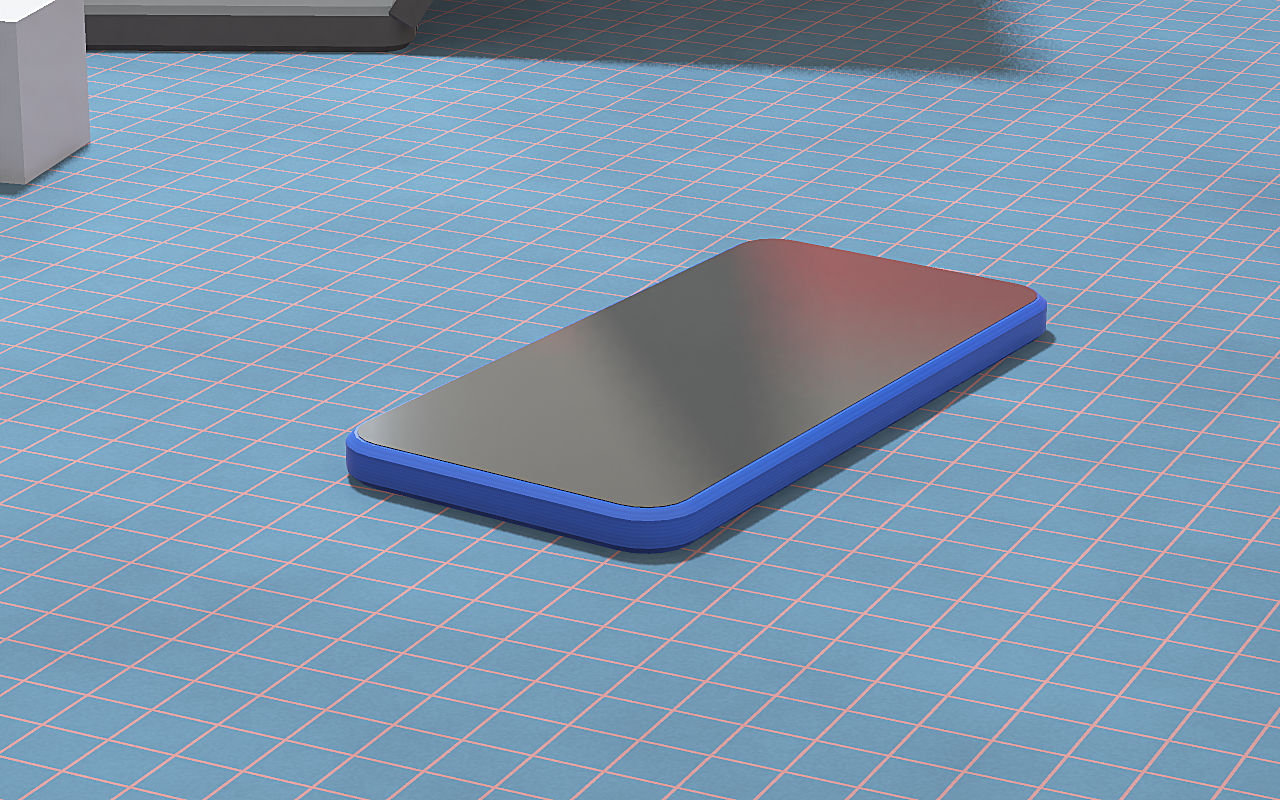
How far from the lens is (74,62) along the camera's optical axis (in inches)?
31.68

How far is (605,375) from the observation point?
0.641 metres

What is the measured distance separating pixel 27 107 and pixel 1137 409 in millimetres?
274

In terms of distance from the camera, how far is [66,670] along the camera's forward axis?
537 mm

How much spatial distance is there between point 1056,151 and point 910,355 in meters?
0.176

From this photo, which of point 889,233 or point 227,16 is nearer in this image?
point 889,233

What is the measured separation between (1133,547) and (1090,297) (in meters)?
0.135

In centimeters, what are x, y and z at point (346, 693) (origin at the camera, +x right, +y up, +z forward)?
(-4.5, -4.5, 52.9)

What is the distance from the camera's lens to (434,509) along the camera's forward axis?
0.600 meters

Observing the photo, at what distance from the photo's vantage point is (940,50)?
2.966ft

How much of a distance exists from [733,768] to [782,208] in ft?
0.924

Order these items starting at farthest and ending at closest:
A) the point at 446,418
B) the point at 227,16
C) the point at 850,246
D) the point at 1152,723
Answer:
the point at 227,16, the point at 850,246, the point at 446,418, the point at 1152,723

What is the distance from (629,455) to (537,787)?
11.3 centimetres

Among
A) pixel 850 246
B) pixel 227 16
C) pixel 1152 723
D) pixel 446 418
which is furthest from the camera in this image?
pixel 227 16

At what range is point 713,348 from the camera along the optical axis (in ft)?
2.151

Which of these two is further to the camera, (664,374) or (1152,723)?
(664,374)

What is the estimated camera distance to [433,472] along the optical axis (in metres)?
0.599

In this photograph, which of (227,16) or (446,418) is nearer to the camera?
(446,418)

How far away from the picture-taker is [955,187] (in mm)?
786

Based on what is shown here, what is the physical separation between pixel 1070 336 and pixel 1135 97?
18.7 centimetres

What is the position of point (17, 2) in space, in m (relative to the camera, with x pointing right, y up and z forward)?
(-0.141, 0.090, 0.789)

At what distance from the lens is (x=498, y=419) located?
619mm

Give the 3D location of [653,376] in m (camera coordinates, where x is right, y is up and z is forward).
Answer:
(0.002, 0.004, 0.641)
